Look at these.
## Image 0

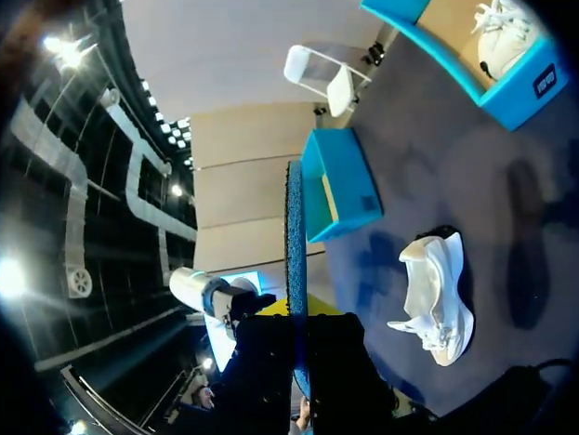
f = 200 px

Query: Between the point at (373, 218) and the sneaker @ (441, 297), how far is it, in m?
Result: 0.329m
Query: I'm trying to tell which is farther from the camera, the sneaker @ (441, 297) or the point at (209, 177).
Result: the point at (209, 177)
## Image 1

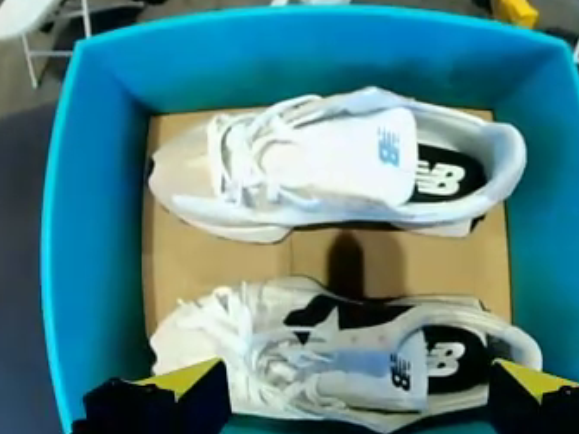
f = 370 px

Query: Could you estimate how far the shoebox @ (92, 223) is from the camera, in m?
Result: 0.248m
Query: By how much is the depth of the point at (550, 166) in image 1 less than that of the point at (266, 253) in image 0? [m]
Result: 1.853m
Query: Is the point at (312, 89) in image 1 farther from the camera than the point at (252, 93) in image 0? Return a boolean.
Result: false
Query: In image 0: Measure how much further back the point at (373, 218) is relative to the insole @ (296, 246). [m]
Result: 0.436m
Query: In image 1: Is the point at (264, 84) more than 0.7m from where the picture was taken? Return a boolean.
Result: false
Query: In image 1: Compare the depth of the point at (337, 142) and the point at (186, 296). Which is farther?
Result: the point at (186, 296)
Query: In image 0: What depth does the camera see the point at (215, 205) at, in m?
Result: 2.402m
